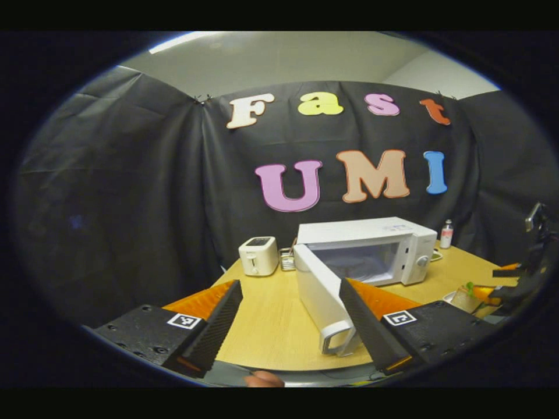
- Give me the range from the camera to the white toaster seen at (x=259, y=256). Report lengths in meters.
= 0.662
- What distance separates the small rack seen at (x=285, y=259) from the camera (meters)?
= 0.791
- Need the farther of pixel (x=174, y=256) and pixel (x=411, y=305) from the camera.
= pixel (x=174, y=256)
- how far between the white toaster seen at (x=259, y=256) and the small rack seen at (x=285, y=259)
Report lengths in meters.
= 0.172
